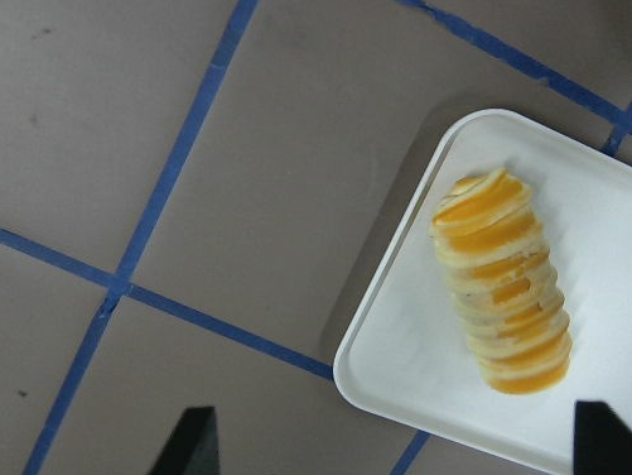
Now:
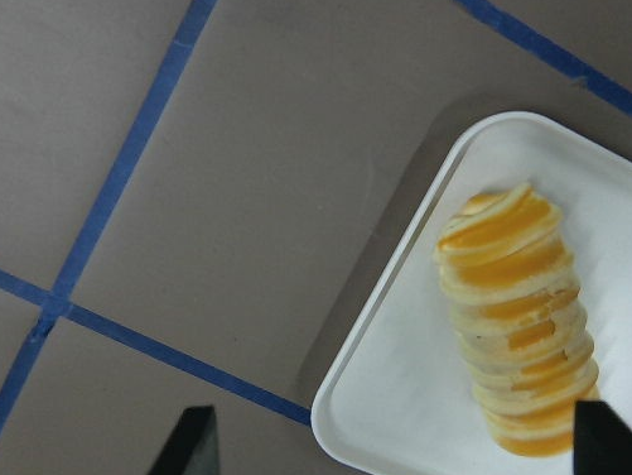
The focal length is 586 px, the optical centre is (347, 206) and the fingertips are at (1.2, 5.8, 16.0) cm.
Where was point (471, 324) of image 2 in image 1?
[461, 284]
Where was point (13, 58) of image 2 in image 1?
[80, 84]
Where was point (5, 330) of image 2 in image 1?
[77, 308]
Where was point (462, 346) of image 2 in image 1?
[455, 304]
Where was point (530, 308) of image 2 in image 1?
[509, 269]
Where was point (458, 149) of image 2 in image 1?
[445, 142]
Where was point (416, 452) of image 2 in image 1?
[423, 399]
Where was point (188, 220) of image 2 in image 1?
[226, 210]
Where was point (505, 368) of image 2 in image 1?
[491, 319]
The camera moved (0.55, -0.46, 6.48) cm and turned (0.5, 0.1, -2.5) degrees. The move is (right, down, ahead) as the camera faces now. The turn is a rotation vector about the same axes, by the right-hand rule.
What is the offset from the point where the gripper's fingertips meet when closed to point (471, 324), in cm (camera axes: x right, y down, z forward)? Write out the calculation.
Match in image 1: (461, 284)
Lens distortion: small
Corrected for the turn = (461, 284) rotated by (-0.5, -0.1, 2.5) degrees = (456, 294)
Shift in y = 294 - 324 = -30 px
Pixels from centre = 294 - 206 = 88 px
Depth = (focal length * move down - pixels from centre * move ahead) / shift = (586 * (-0.46) - 88 * 6.48) / (-30) = (-269.56 - 570.24) / (-30) = -839.8 / (-30) = 28.0 cm
Right of the camera = (x - centre x) * depth / focal length = (471 - 347) * 28.0 / 586 = 5.9 cm
Down from the camera = (y - centre y) * depth / focal length = (324 - 206) * 28.0 / 586 = 5.6 cm
From the fingertips = (right, down, depth) - fingertips = (5.9, 5.6, 28.0) - (1.2, 5.8, 16.0) = (4.7, -0.2, 12.0) cm
Between the fingers? no
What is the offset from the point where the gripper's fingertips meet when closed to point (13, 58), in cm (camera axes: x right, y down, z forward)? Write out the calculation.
Match in image 1: (80, 84)
Lens distortion: small
Corrected for the turn = (80, 84) rotated by (-0.5, -0.1, 2.5) degrees = (85, 78)
Shift in x = 85 - 13 = 72 px
Pixels from centre = 85 - 347 = -262 px
Depth = (focal length * move right - pixels from centre * move ahead) / shift = (586 * 0.55 - (-262) * 6.48) / 72 = (322.3 - (-1697.76)) / 72 = 2020.06 / 72 = 28.1 cm
Right of the camera = (x - centre x) * depth / focal length = (13 - 347) * 28.1 / 586 = -16.0 cm
Down from the camera = (y - centre y) * depth / focal length = (58 - 206) * 28.1 / 586 = -7.1 cm
From the fingertips = (right, down, depth) - fingertips = (-16.0, -7.1, 28.1) - (1.2, 5.8, 16.0) = (-17.2, -12.9, 12.1) cm
Between the fingers? no
